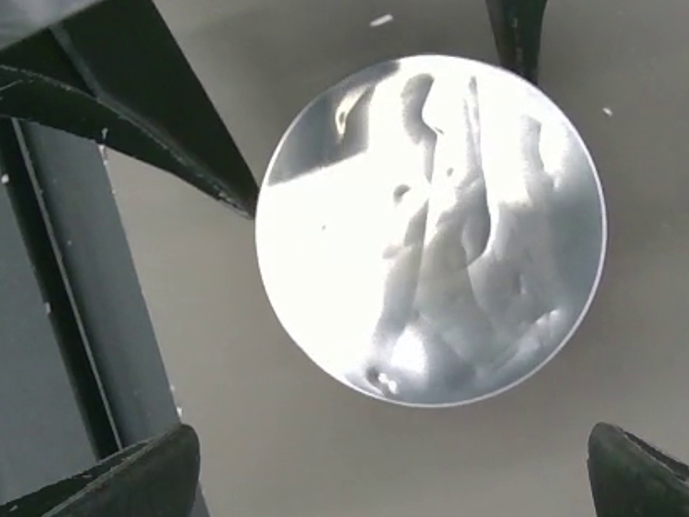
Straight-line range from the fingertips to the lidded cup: 2 inches.
